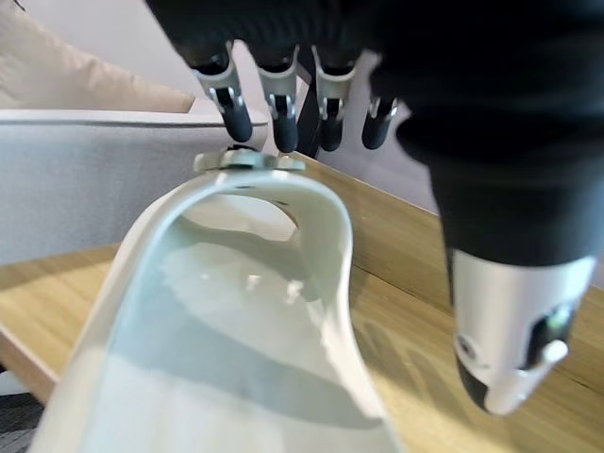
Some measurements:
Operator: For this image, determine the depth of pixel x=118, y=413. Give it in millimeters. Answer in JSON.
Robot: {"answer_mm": 115}
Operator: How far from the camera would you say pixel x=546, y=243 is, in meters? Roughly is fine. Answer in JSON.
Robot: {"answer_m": 0.06}
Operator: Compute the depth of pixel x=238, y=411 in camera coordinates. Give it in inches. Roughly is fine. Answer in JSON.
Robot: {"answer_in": 5}
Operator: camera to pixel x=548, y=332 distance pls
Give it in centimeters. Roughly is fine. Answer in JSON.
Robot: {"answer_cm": 7}
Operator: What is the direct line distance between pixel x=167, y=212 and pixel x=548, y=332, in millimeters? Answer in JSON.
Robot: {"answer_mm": 115}
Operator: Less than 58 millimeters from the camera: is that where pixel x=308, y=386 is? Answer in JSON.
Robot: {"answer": false}
